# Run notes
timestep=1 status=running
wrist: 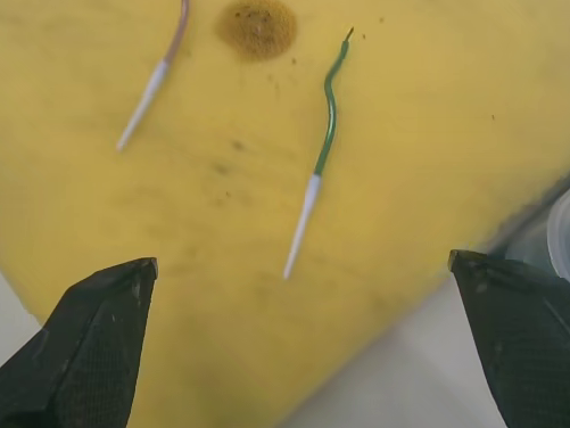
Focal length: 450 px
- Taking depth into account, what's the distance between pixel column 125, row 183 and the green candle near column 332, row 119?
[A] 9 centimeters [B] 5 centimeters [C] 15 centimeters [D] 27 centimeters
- [A] 9 centimeters
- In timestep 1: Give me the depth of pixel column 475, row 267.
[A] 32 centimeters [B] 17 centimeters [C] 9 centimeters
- [C] 9 centimeters
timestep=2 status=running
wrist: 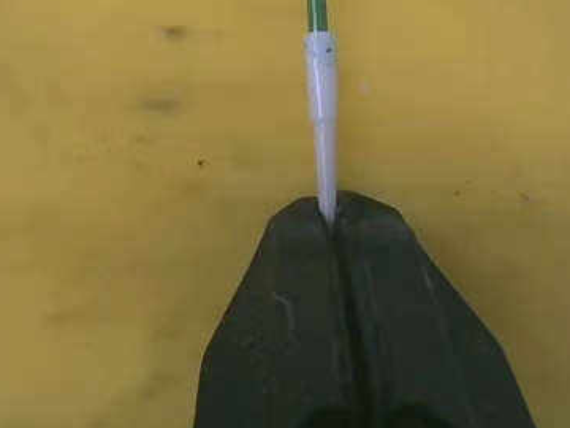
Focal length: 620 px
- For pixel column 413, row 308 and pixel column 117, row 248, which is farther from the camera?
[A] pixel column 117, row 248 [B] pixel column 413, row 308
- [A] pixel column 117, row 248
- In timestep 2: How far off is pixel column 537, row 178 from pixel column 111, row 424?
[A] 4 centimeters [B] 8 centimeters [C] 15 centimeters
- [B] 8 centimeters
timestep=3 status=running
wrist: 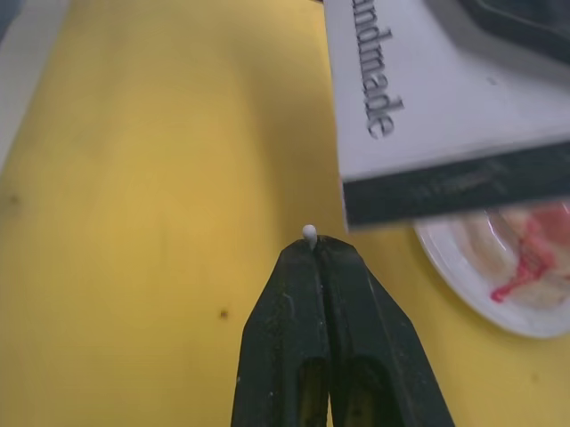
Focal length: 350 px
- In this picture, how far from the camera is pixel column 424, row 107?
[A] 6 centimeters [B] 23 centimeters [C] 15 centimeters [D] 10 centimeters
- [D] 10 centimeters
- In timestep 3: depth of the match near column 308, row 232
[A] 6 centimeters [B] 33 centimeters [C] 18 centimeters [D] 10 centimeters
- [D] 10 centimeters
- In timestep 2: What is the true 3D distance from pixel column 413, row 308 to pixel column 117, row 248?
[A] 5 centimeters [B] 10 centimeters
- [A] 5 centimeters
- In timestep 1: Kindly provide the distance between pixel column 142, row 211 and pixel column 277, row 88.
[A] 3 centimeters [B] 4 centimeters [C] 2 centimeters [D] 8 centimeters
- [D] 8 centimeters
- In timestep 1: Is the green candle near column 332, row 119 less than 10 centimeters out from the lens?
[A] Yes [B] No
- [B] No
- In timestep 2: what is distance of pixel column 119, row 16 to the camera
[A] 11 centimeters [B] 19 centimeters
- [A] 11 centimeters
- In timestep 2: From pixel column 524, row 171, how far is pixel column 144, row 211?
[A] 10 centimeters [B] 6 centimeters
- [B] 6 centimeters
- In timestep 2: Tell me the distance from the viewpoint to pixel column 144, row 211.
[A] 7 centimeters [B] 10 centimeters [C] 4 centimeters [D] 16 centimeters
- [B] 10 centimeters
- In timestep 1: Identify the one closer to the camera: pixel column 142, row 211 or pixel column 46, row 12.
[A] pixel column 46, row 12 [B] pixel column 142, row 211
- [B] pixel column 142, row 211
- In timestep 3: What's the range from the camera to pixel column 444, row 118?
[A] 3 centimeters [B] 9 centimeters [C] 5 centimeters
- [B] 9 centimeters
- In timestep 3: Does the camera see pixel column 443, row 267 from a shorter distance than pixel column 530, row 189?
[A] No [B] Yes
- [A] No
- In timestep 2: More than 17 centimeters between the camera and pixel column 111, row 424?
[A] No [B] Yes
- [A] No
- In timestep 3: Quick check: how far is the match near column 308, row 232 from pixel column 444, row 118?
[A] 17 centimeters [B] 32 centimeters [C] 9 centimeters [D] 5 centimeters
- [D] 5 centimeters
